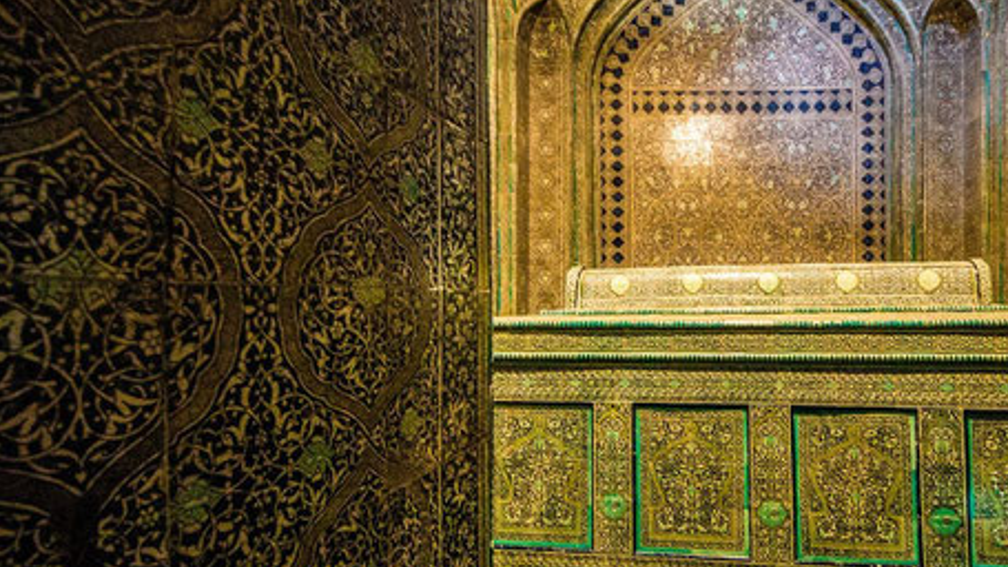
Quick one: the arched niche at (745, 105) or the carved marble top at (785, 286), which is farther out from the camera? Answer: arched niche
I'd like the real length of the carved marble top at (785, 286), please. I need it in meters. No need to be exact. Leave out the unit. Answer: 1.8
